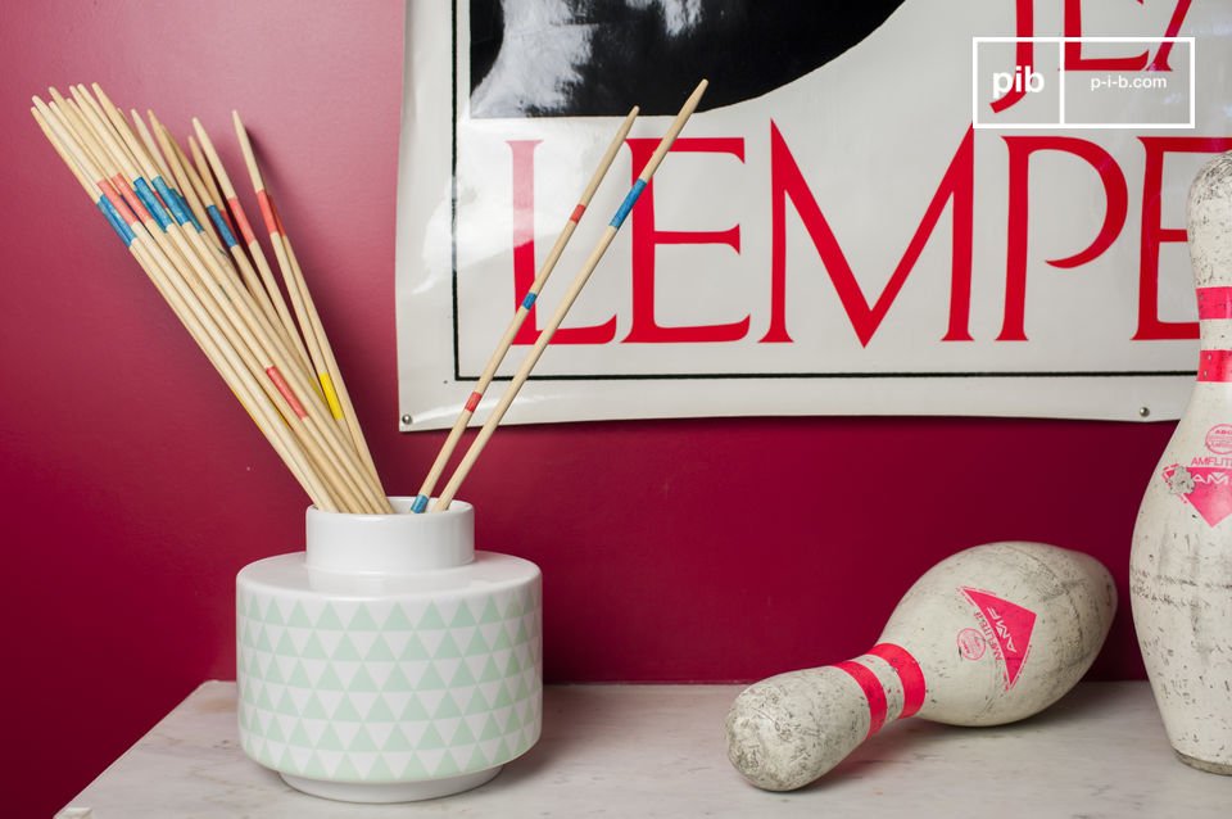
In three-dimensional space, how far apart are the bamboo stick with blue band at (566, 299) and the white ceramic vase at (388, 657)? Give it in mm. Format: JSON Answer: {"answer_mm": 249}
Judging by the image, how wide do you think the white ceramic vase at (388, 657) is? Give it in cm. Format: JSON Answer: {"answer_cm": 18.3}
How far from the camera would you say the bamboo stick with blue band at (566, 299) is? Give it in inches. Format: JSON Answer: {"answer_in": 44.1}
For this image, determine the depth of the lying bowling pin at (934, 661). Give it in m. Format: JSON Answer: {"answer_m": 1.147}
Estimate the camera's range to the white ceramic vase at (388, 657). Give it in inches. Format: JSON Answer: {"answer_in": 41.5}
